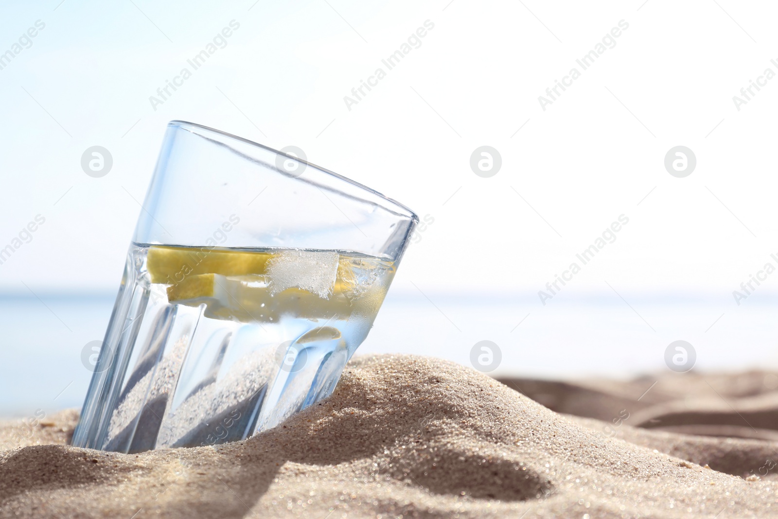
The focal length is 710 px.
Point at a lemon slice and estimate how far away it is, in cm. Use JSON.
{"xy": [201, 262], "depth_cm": 22.8}
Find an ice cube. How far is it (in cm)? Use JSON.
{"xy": [303, 272], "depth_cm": 23.2}
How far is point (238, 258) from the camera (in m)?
0.229
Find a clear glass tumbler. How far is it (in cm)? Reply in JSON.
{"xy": [237, 293], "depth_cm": 23.2}
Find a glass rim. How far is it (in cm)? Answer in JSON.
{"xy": [303, 161], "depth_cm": 22.4}
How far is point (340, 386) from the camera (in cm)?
25.9
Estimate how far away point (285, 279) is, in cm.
23.2
